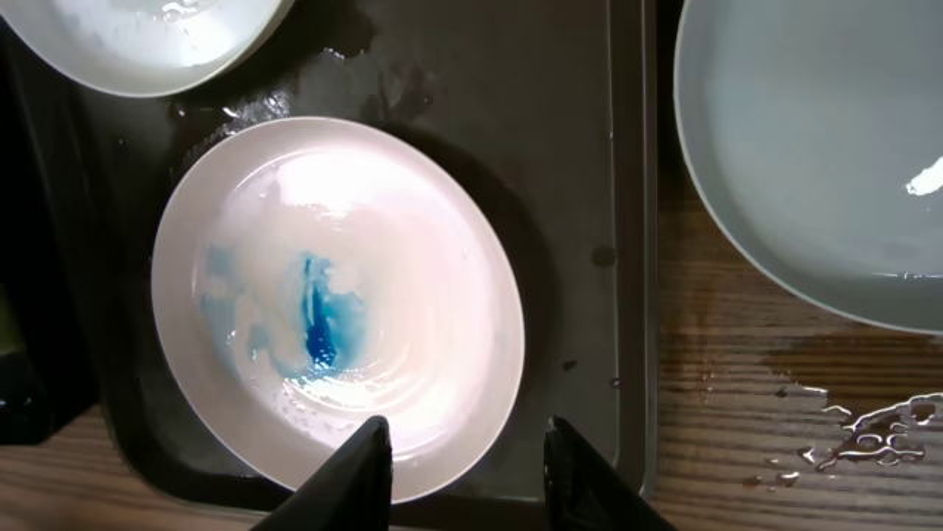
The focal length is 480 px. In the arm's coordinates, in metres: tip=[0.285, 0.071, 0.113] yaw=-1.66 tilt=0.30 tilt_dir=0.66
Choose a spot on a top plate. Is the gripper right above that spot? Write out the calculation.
Top plate: pixel (139, 49)
Spot straight below the gripper: (523, 292)
Error right in the image ~ -0.182 m
Error up in the image ~ 0.105 m
Image right, in the arm's axes = (cos(yaw), sin(yaw)) = (cos(-1.66), sin(-1.66)) = (-0.089, -0.996)
Image up, in the arm's axes = (-sin(yaw), cos(yaw)) = (0.996, -0.089)
Move = error right * image right + error up * image up = -0.182 * (-0.089, -0.996) + 0.105 * (0.996, -0.089) = (0.121, 0.172) m
Goal = tip + move = (0.285, 0.071) + (0.121, 0.172) = (0.406, 0.243) m
Length of the move = sqrt(0.121**2 + 0.172**2) = 0.210 m
Lined up (within 0.02 m)? 0.210 >= 0.02, so no
